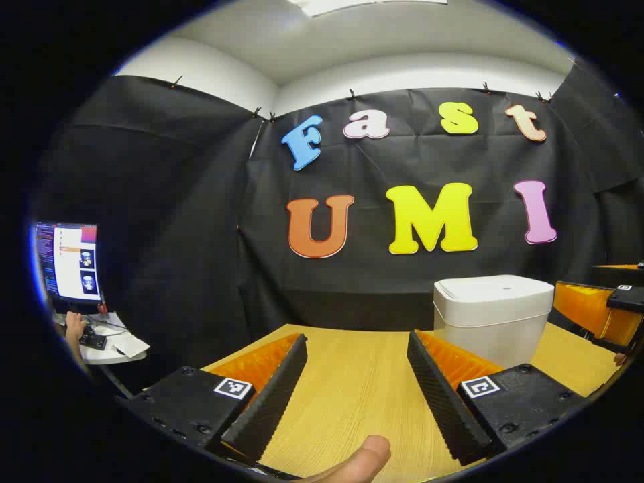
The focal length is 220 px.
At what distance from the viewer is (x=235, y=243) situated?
887 millimetres

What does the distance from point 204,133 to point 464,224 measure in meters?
1.14

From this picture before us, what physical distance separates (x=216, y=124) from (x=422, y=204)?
991mm

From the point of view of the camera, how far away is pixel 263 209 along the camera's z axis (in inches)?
35.58

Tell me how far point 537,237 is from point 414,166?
0.60 m

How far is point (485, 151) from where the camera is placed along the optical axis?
61.3cm

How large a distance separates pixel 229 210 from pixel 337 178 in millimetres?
490

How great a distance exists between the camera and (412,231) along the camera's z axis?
2.369 feet

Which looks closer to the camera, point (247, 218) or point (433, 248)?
point (433, 248)

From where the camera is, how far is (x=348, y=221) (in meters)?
0.83

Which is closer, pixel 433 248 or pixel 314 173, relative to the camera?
pixel 433 248

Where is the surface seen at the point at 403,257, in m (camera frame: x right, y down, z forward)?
(0.290, 0.064, 0.724)

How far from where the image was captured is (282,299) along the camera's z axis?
864 millimetres

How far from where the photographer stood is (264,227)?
2.936ft

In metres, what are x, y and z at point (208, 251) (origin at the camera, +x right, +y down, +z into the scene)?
(-0.457, 0.043, 0.775)

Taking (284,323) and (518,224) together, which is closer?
(518,224)

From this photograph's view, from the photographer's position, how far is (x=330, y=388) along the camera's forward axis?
38.1 cm

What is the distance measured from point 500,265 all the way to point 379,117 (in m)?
0.89

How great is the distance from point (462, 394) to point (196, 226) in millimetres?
888

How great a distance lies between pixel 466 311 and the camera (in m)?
0.21

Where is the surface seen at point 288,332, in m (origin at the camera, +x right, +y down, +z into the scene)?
(-0.140, 0.390, 0.751)
